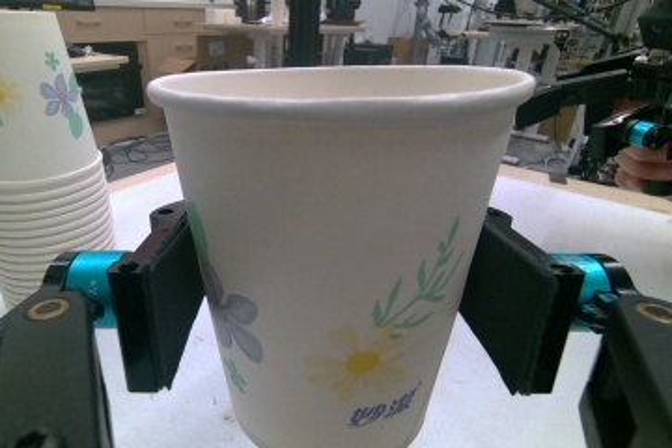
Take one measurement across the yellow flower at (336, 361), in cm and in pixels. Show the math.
Actual size ≈ 1.7 cm
Endpoints: (306, 360), (394, 364)
Apparent size = √((394 − 306)² + (364 − 360)²) = 88 px
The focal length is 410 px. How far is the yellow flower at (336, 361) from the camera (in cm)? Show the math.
Distance from the camera = focal length × actual size ÷ apparent size = 410 × 1.7 ÷ 88 = 7.9 cm
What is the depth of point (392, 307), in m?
0.070
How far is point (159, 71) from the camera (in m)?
2.609
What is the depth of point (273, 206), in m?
0.062
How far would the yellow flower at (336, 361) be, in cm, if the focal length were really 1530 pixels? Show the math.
Distance from the camera = focal length × actual size ÷ apparent size = 1530 × 1.7 ÷ 88 = 29.6 cm
